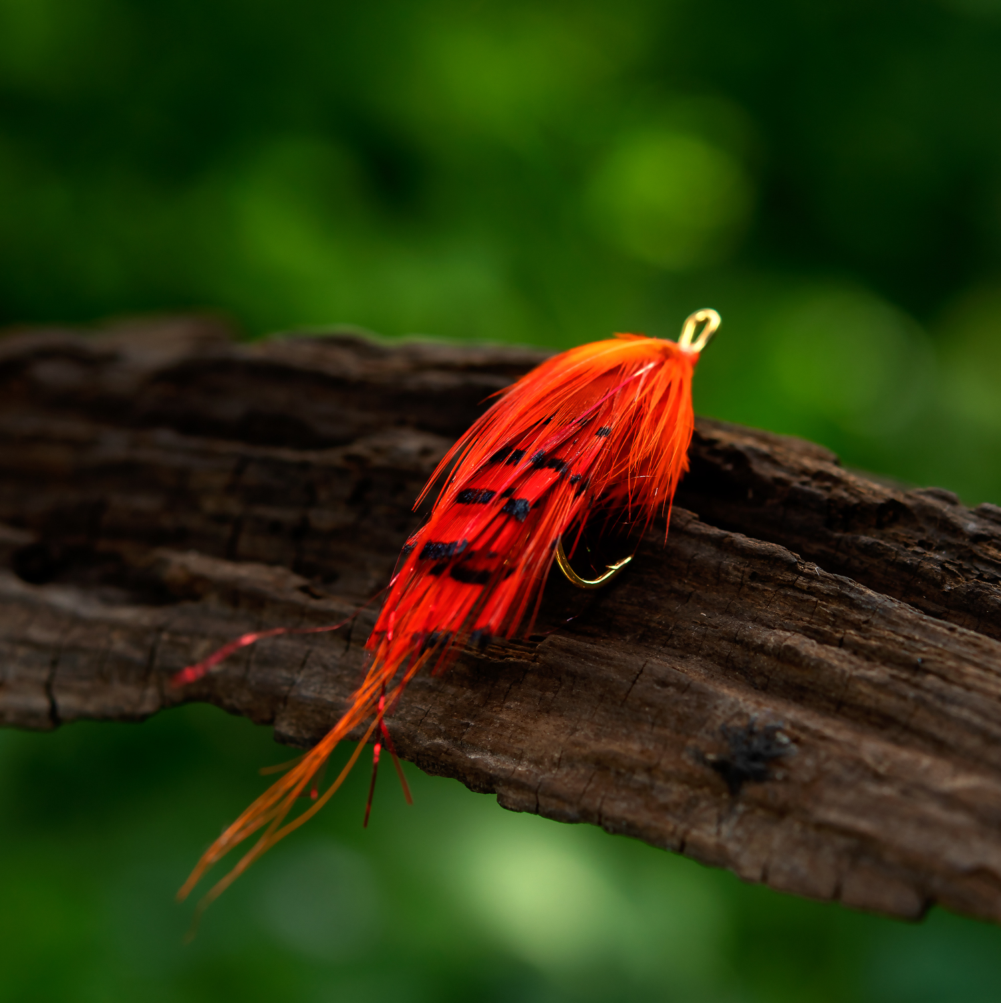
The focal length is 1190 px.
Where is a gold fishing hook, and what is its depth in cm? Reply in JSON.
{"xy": [585, 581], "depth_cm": 11.3}
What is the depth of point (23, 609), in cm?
13.4
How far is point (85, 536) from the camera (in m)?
0.143
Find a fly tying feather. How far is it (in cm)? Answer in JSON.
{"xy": [500, 535], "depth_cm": 10.8}
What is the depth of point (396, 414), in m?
0.139
